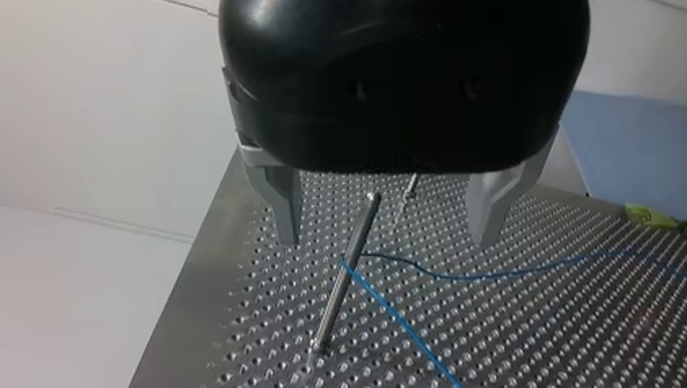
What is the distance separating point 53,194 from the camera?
142.9 cm

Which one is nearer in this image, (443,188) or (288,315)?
(288,315)

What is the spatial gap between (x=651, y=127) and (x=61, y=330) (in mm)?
1550

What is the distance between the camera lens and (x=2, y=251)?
128.5 cm

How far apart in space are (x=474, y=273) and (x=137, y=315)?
96.0 centimetres

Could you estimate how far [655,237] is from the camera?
821 mm

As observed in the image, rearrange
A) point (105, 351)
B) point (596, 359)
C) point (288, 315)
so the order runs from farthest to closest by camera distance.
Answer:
1. point (105, 351)
2. point (596, 359)
3. point (288, 315)

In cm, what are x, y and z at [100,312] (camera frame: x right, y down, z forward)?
(-59.3, 28.9, 121.4)

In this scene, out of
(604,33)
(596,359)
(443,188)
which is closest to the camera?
(596,359)

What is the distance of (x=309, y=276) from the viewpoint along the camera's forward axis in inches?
19.43

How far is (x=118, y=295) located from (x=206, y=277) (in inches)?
37.48

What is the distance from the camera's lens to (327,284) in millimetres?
490

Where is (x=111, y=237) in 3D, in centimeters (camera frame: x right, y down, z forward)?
(-67.1, 12.6, 144.7)

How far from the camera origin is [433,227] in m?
0.647

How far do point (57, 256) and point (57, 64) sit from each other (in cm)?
49.5

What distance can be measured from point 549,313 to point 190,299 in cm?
38.5

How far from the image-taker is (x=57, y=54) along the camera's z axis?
122.4cm

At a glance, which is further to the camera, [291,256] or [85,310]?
[85,310]

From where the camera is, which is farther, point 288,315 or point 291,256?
point 291,256

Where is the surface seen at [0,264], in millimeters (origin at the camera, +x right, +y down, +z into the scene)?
(-856, 178, 1246)

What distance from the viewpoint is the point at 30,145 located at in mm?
1351

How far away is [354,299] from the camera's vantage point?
483 millimetres

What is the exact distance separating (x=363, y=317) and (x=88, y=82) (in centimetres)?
110.3
